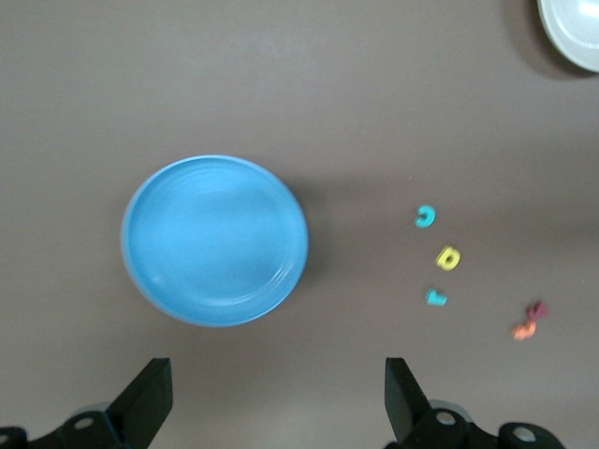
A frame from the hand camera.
| end effector to the blue plate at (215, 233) axial | 254mm |
| the blue plate vertical displacement from fingertip boresight, wrist camera | up 35mm |
| the blue plate lateral side vs the fingertips | left |
